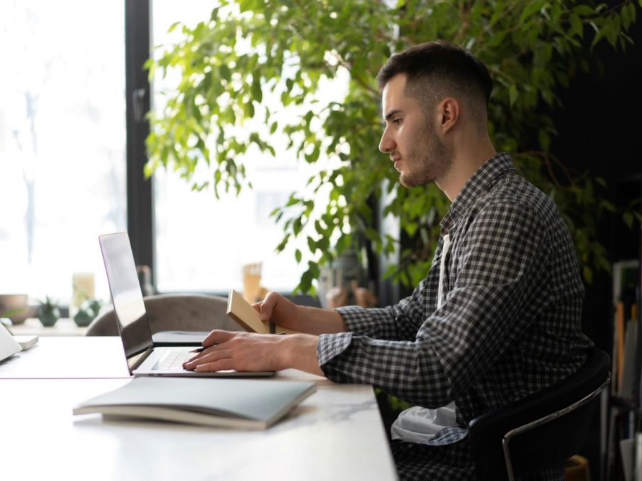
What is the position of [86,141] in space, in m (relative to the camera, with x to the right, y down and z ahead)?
(-1.05, -0.44, 3.64)

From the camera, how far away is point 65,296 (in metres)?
3.66

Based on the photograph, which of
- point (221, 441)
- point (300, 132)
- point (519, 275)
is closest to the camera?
point (221, 441)

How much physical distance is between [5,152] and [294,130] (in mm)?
1724

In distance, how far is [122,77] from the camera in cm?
362

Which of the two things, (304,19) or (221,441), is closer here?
(221,441)

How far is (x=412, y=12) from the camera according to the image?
88.2 inches

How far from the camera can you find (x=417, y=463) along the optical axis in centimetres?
147

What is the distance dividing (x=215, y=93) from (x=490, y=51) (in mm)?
823

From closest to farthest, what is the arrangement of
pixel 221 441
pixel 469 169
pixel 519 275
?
pixel 221 441
pixel 519 275
pixel 469 169

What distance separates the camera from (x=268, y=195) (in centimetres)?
364

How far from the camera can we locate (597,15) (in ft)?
8.89

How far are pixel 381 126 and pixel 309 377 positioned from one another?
130 cm

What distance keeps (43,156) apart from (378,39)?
1867mm

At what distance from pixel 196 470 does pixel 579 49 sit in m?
2.22

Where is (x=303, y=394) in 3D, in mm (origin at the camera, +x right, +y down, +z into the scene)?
(-25, 221, 1171)

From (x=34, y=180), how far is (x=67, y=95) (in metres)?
0.41

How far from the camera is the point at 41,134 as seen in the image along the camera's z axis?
11.9 feet

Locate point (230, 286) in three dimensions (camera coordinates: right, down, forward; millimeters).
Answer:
(-404, 208, 3660)

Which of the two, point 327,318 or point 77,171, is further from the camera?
point 77,171

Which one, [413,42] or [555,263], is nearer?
[555,263]

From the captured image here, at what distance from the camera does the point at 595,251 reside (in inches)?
98.4

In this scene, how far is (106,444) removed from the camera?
995mm
